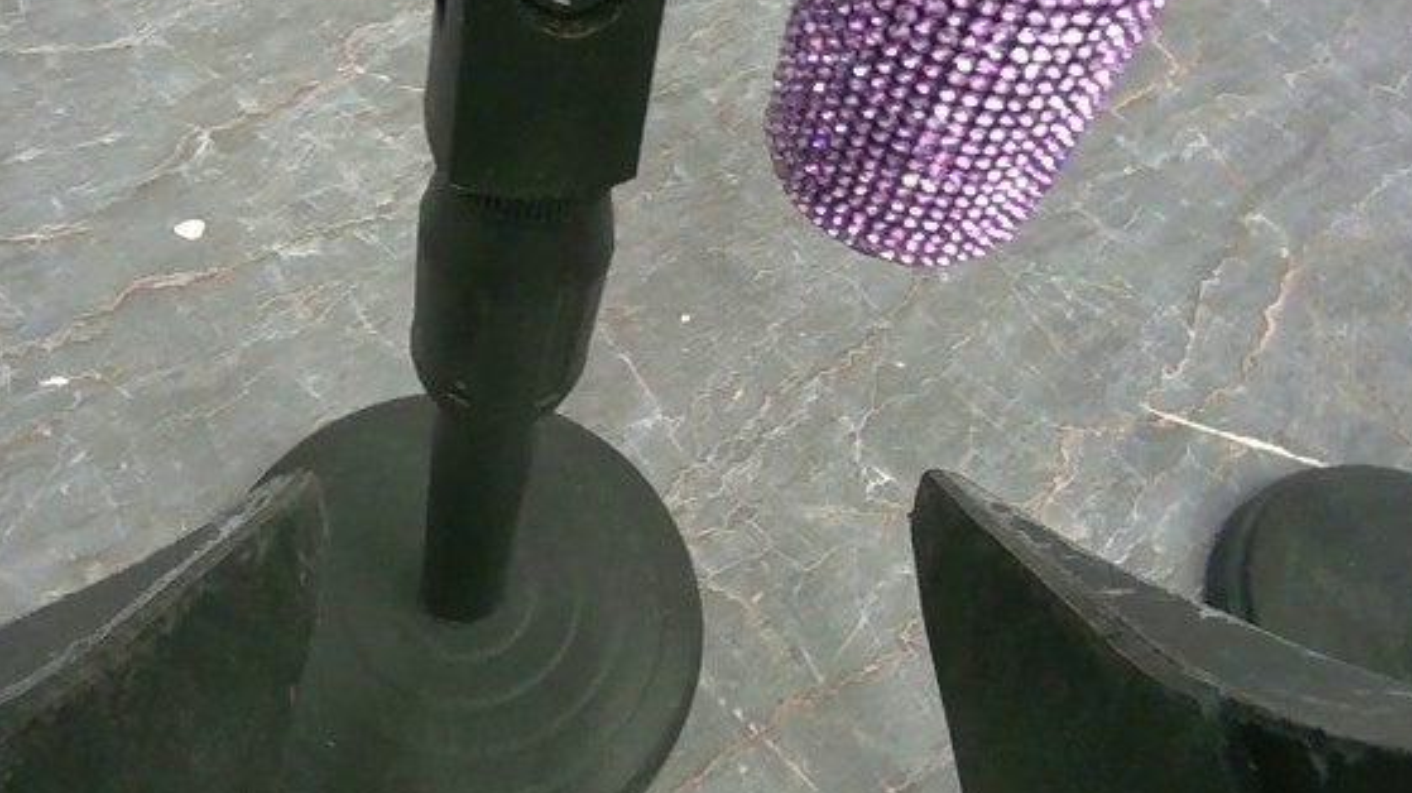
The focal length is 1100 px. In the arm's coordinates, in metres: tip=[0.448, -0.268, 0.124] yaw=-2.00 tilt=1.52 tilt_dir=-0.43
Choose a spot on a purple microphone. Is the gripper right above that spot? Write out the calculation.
Purple microphone: at (971, 16)
Where the gripper would land: (548, 724)
Error right in the picture ≈ 0.021 m
Error up in the picture ≈ 0.012 m
Picture right, in the arm's axes = (cos(yaw), sin(yaw)) = (cos(-2.00), sin(-2.00)) = (-0.416, -0.909)
Picture up, in the arm's axes = (-sin(yaw), cos(yaw)) = (0.909, -0.416)
Move = error right * picture right + error up * picture up = 0.021 * (-0.416, -0.909) + 0.012 * (0.909, -0.416) = (0.002, -0.024) m
New position = tip + move = (0.448, -0.268) + (0.002, -0.024) = (0.450, -0.292) m
Length of the move = sqrt(0.002^2 + (-0.024)^2) = 0.024 m
Lined up (within 0.02 m)? 0.024 >= 0.02, so no
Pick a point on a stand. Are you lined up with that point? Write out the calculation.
Stand: at (503, 673)
Where the gripper would land: (548, 724)
Error right in the picture ≈ -0.010 m
Error up in the picture ≈ 0.009 m
Picture right, in the arm's axes = (cos(yaw), sin(yaw)) = (cos(-2.00), sin(-2.00)) = (-0.416, -0.909)
Picture up, in the arm's axes = (-sin(yaw), cos(yaw)) = (0.909, -0.416)
Move = error right * picture right + error up * picture up = -0.010 * (-0.416, -0.909) + 0.009 * (0.909, -0.416) = (0.012, 0.005) m
New position = tip + move = (0.448, -0.268) + (0.012, 0.005) = (0.460, -0.263) m
Length of the move = sqrt(0.012^2 + 0.005^2) = 0.013 m
Lined up (within 0.02 m)? 0.013 < 0.02, so yes
